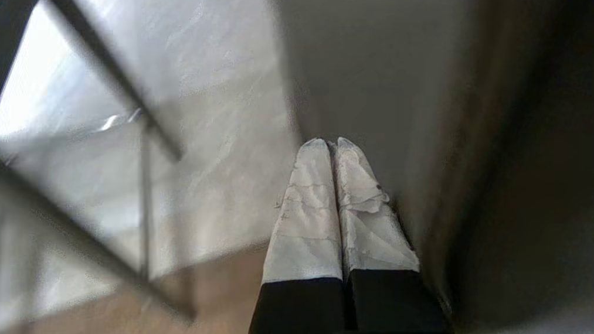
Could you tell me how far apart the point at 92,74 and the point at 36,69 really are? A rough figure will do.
23 centimeters.
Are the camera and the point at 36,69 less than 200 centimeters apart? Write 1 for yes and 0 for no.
1
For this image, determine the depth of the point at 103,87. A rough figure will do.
111 centimeters.
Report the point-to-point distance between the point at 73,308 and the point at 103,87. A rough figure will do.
63 centimeters.
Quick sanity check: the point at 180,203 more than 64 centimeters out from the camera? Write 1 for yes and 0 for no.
1
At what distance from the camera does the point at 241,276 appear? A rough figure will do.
78 centimeters.
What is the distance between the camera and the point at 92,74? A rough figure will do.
114 centimeters.
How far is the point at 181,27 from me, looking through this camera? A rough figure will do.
119 centimeters.
